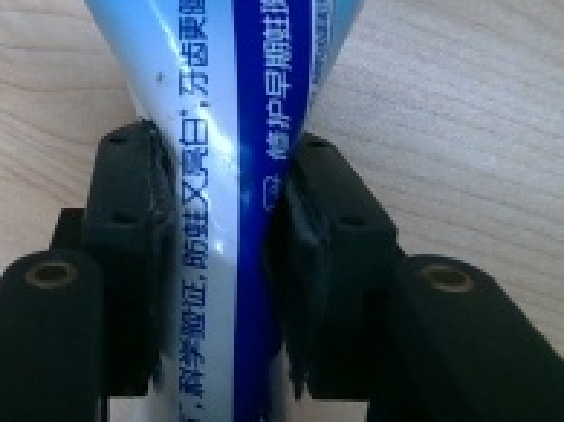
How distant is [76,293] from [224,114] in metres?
0.03

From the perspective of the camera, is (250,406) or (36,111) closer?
(250,406)

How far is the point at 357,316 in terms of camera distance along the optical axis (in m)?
0.08

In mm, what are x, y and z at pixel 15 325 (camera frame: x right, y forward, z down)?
(-27, 60, 12)

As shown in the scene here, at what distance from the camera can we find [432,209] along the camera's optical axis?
0.15 meters

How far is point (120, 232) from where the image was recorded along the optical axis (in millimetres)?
73

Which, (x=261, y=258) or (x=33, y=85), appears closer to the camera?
(x=261, y=258)

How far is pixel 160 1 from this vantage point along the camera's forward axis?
0.08 metres

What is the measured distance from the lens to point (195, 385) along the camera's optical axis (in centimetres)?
8.9

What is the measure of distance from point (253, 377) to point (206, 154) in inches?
1.24

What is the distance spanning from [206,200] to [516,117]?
0.09 metres

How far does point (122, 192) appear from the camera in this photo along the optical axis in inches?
3.15

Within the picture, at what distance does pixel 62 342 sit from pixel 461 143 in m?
0.11

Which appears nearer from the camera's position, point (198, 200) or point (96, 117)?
point (198, 200)

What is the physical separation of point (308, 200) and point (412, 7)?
3.18 inches

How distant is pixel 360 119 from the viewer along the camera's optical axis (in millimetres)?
145

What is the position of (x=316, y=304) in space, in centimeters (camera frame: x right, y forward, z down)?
(0.4, 7.9, 1.1)

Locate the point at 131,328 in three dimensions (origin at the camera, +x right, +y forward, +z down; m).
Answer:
(-0.019, 0.079, 0.015)

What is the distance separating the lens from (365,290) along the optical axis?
0.260 feet

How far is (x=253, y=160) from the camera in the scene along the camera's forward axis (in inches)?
3.34
